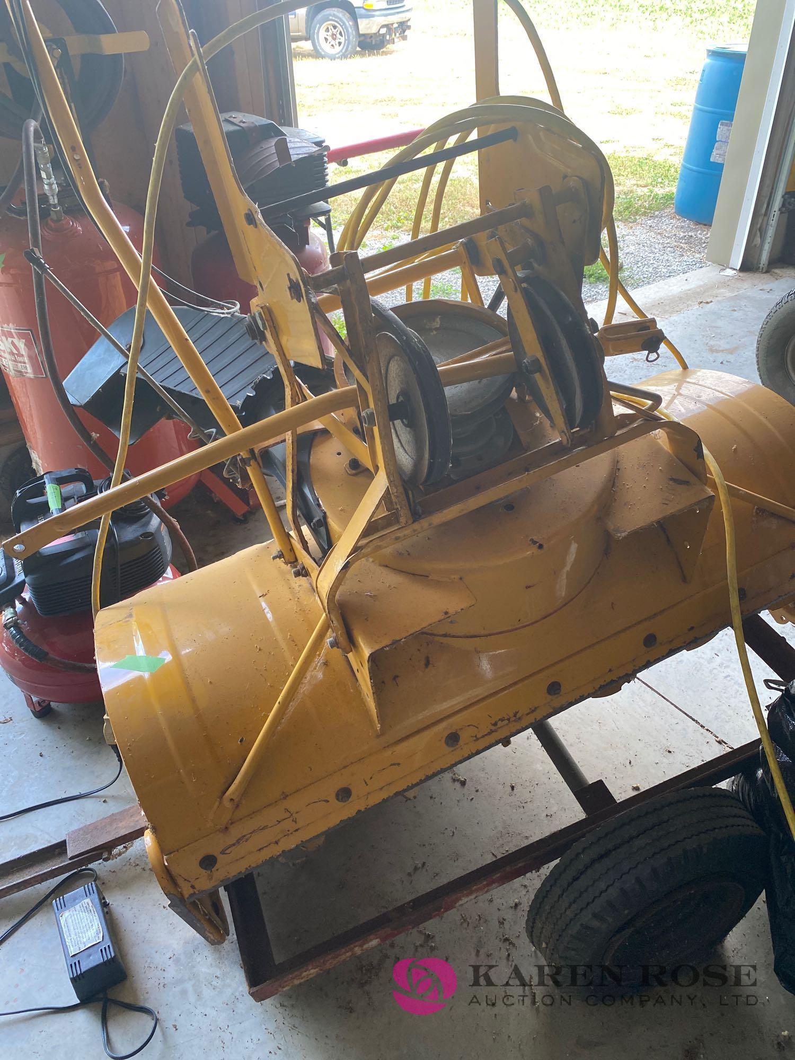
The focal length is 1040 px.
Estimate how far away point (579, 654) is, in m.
1.694
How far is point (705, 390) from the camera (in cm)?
202.3
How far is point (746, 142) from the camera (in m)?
4.071
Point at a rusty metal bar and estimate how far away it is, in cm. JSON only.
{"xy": [438, 897], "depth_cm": 170.8}
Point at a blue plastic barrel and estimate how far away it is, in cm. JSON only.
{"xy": [709, 133], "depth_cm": 463.4}
